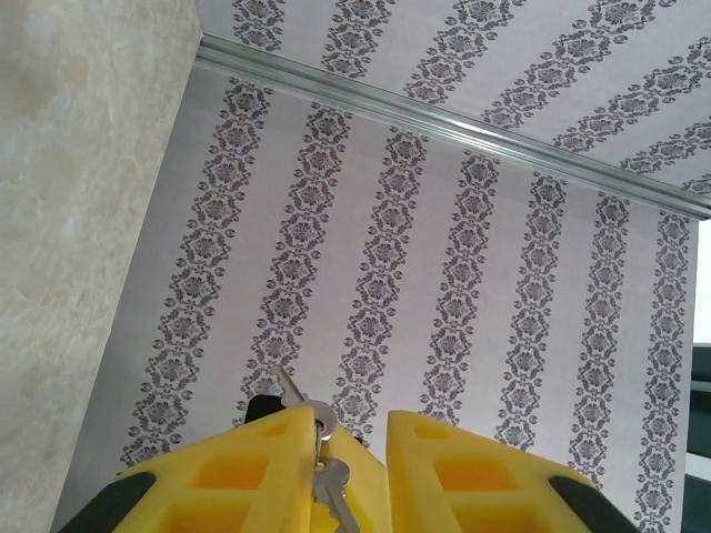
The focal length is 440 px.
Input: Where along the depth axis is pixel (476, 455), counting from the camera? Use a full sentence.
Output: Judging by eye, pixel (476, 455) is 2.8 inches from the camera.
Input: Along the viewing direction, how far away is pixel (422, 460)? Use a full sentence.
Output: Pixel (422, 460) has a depth from the camera of 2.7 inches.
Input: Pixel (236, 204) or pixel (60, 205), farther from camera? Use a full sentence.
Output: Checking pixel (236, 204) against pixel (60, 205), the farther from the camera turns out to be pixel (236, 204).
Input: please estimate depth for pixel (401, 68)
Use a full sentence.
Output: From the lens, pixel (401, 68) is about 25.4 inches away.
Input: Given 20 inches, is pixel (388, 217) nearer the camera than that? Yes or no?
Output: no
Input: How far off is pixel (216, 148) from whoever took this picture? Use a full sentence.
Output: Pixel (216, 148) is at a depth of 26.2 inches.
